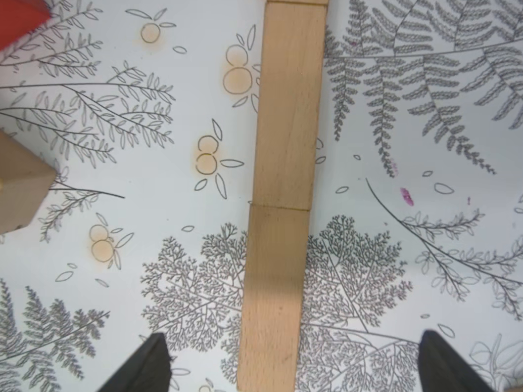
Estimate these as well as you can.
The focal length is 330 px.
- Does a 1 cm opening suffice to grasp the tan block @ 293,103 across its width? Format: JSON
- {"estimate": false}
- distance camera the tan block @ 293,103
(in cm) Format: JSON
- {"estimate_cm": 13.1}
